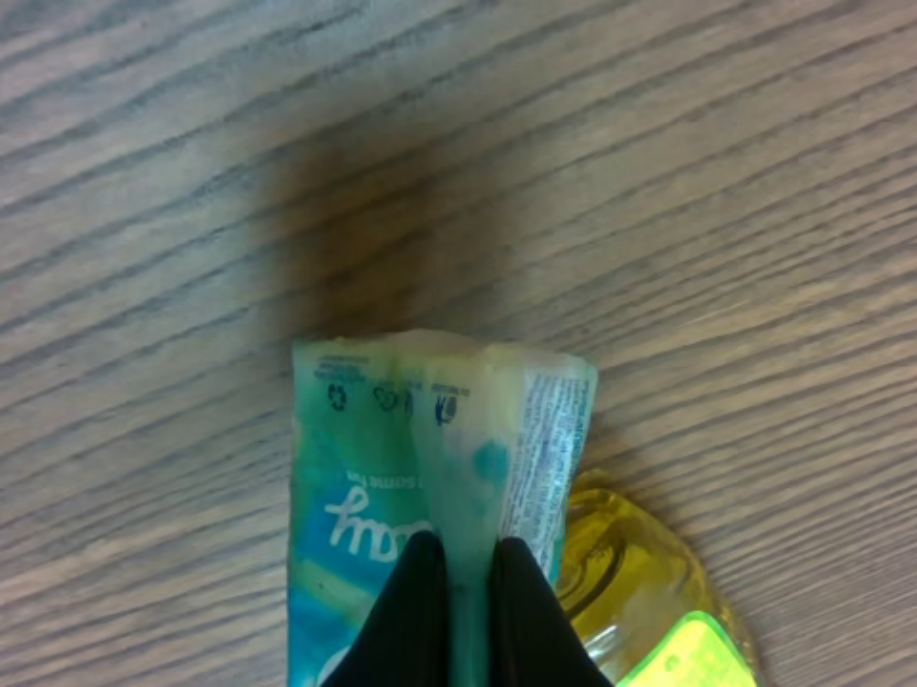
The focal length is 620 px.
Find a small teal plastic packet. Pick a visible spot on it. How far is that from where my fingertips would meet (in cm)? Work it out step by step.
Where the fingertips would meet: pixel (486, 568), depth ≈ 9.5 cm
Small teal plastic packet: pixel (440, 416), depth ≈ 8.8 cm
Forward = object depth - fingertip depth = 8.8 - 9.5 = -0.7 cm
Right of the fingertips ≈ -0.7 cm
Down from the fingertips ≈ -2.4 cm
Distance = √(forward² + right² + down²) = √((-0.7)² + (-0.7)² + (-2.4)²) = 2.6 cm
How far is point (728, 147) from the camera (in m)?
0.156
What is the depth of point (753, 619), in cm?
21.4
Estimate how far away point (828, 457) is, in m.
0.196
